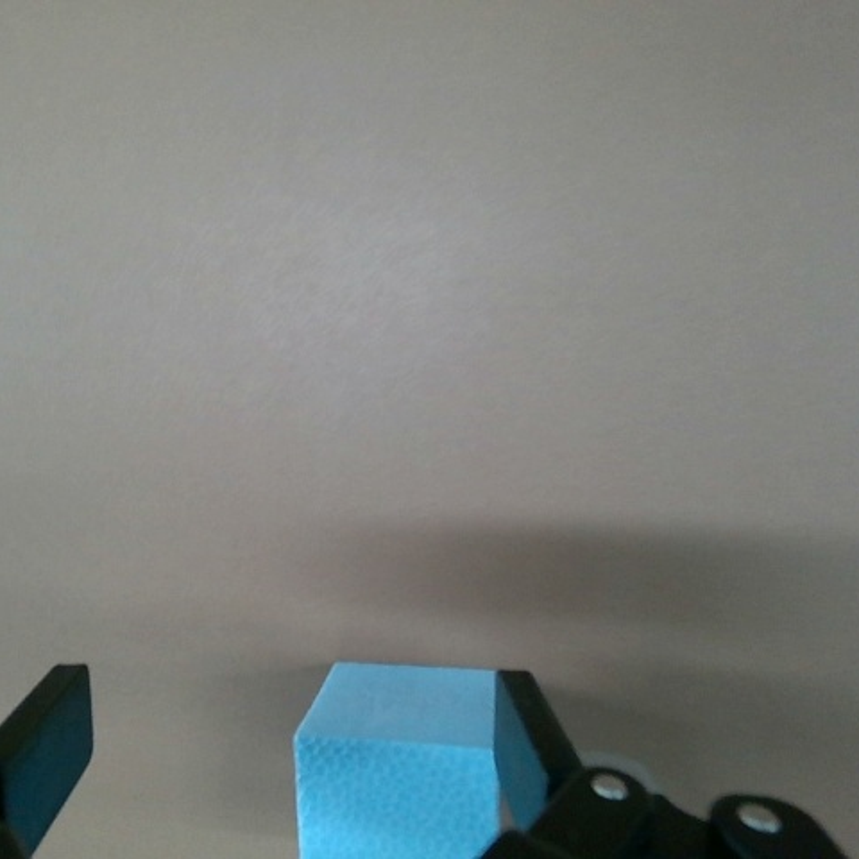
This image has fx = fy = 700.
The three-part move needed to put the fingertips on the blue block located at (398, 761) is 2.6 cm right, 3.8 cm down and 2.9 cm forward.
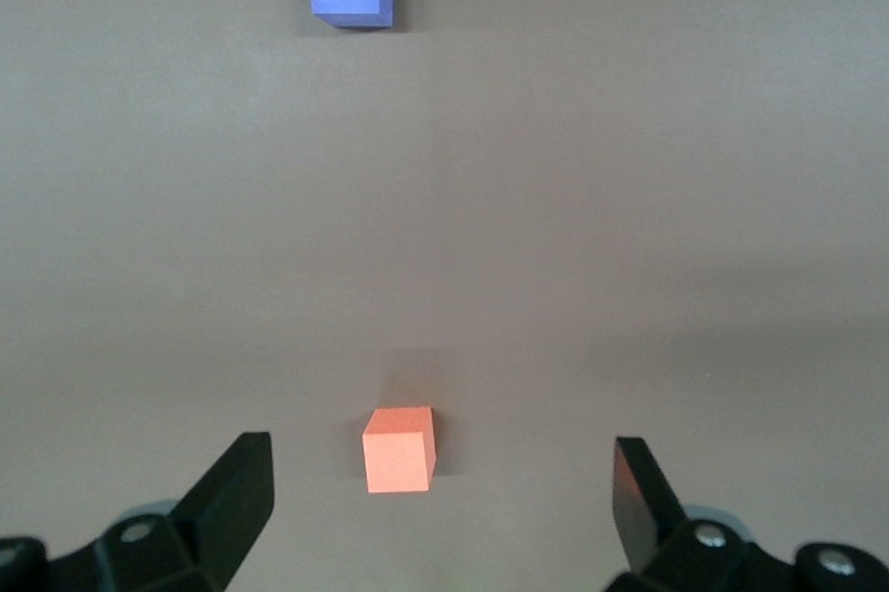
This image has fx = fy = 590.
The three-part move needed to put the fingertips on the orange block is 7.0 cm left, 19.8 cm down and 38.7 cm forward.
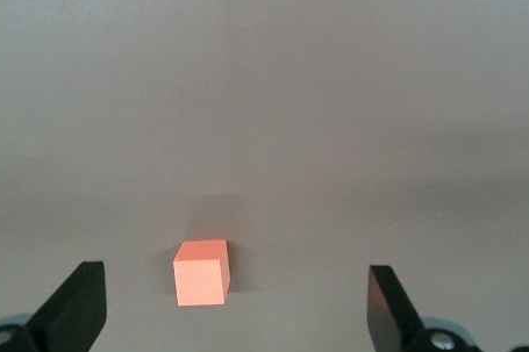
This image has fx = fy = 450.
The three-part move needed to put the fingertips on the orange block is 7.0 cm left, 19.5 cm down and 38.8 cm forward.
